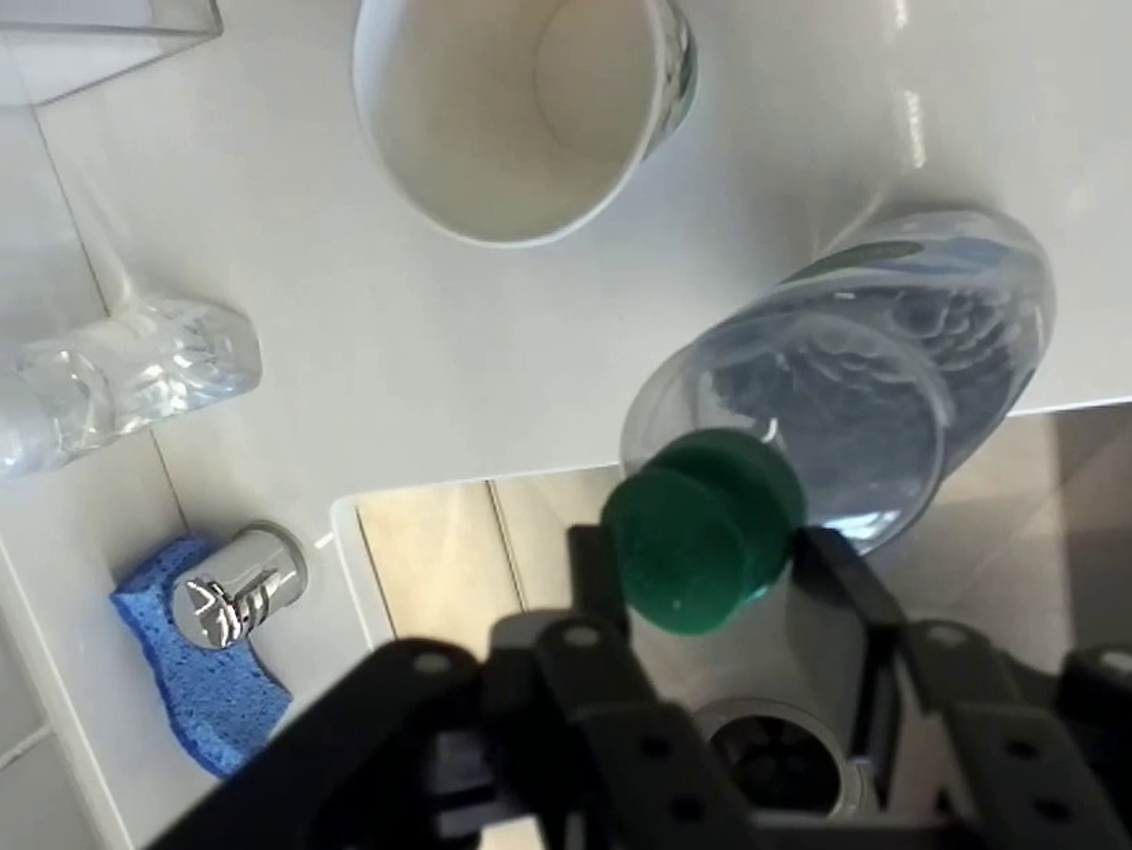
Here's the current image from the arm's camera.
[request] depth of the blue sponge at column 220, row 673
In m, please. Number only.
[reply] 0.502
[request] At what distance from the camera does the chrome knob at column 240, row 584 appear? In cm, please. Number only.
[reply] 47.4
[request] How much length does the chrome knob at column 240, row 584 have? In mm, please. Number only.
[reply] 71
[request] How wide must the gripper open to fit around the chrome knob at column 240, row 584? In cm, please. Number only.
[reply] 4.1
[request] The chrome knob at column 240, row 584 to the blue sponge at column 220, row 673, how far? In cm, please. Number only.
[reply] 5.8
